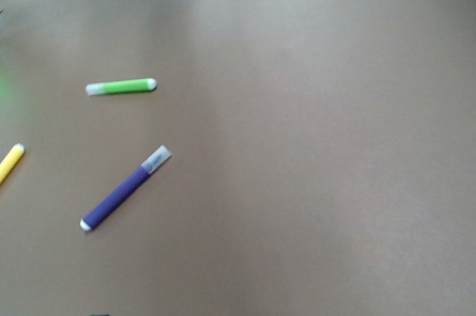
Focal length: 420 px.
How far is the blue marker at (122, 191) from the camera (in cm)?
47.8
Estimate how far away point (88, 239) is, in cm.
47.2
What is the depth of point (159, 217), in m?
0.45
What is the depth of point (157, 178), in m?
0.49
